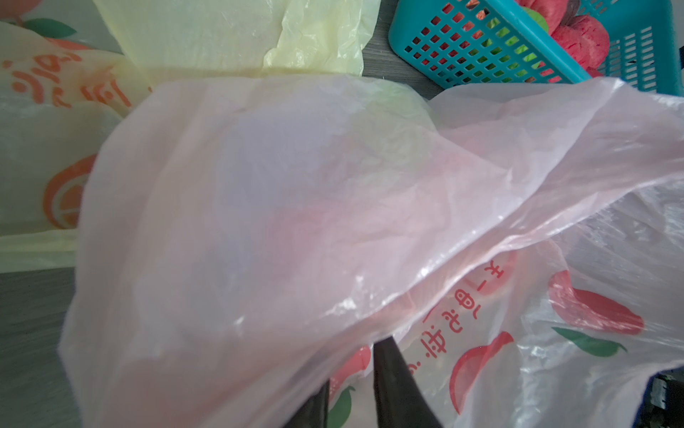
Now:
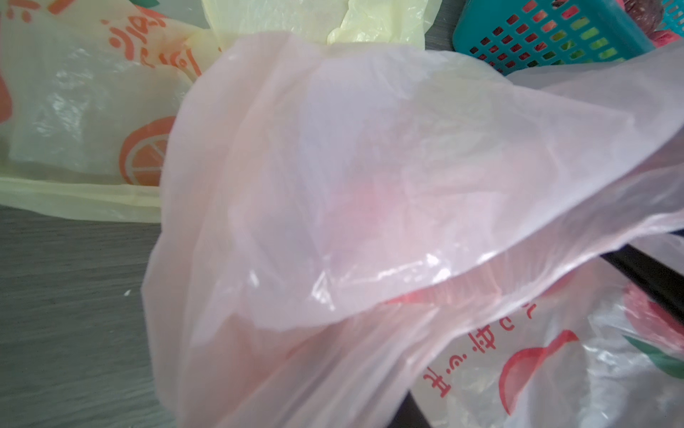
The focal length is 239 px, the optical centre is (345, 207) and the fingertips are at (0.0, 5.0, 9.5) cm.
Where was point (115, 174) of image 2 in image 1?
[40, 219]
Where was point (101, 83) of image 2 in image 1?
[9, 131]
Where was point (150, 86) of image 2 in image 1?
[69, 126]
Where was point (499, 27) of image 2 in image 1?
[427, 28]
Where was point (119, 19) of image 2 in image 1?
[23, 61]
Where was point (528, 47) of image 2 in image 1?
[456, 47]
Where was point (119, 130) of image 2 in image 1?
[39, 175]
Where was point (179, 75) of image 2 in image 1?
[103, 109]
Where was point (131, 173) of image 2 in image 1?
[59, 215]
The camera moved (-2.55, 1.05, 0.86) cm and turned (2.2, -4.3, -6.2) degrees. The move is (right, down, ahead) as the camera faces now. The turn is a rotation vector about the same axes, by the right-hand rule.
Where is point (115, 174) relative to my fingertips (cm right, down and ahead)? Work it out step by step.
Match in image 1: (40, 219)
Lens distortion: small
Corrected for the turn = (40, 219) rotated by (-2.2, 4.3, 6.2) degrees = (83, 197)
Parallax in x = 83 - 115 = -32 px
Pixels from centre = 83 - 345 = -262 px
Depth = (focal length * move right - pixels from centre * move ahead) / parallax = (239 * (-2.55) - (-262) * 0.86) / (-32) = (-609.45 - (-225.32)) / (-32) = -384.13 / (-32) = 12.0 cm
Right of the camera ~ -11.6 cm
Down from the camera ~ -1.5 cm
From the fingertips = (right, down, depth) - fingertips = (-11.6, -1.5, 12.0) - (0.0, 5.0, 9.5) = (-11.6, -6.5, 2.5) cm
Would the fingertips close on that exact spot? no
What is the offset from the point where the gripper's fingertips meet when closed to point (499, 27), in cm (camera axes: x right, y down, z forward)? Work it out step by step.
Match in image 1: (427, 28)
Lens distortion: small
Corrected for the turn = (427, 28) rotated by (-2.2, 4.3, 6.2) degrees = (464, 47)
Parallax in x = 464 - 499 = -35 px
Pixels from centre = 464 - 345 = 119 px
Depth = (focal length * move right - pixels from centre * move ahead) / parallax = (239 * (-2.55) - 119 * 0.86) / (-35) = (-609.45 - 102.34) / (-35) = -711.79 / (-35) = 20.3 cm
Right of the camera ~ 13.0 cm
Down from the camera ~ -14.3 cm
From the fingertips = (right, down, depth) - fingertips = (13.0, -14.3, 20.3) - (0.0, 5.0, 9.5) = (13.0, -19.3, 10.8) cm
Would the fingertips close on that exact spot? no
